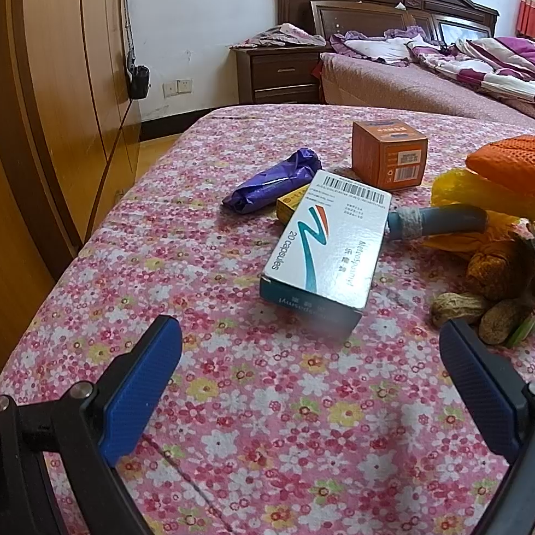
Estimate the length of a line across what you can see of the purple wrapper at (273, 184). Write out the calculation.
True size ≈ 7.4 cm
Opposite edges: (231, 209), (318, 158)
Apparent size = √((318 − 231)² + (209 − 158)²) = 101 px
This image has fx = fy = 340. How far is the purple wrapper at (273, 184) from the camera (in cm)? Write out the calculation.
Depth = focal length × true size / apparent size = 340 × 7.4 / 101 = 24.9 cm
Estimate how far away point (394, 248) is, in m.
0.20
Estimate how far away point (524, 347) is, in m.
0.14
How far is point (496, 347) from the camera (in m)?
0.14
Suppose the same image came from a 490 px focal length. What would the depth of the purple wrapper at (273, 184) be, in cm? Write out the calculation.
Depth = focal length × true size / apparent size = 490 × 7.4 / 101 = 35.9 cm
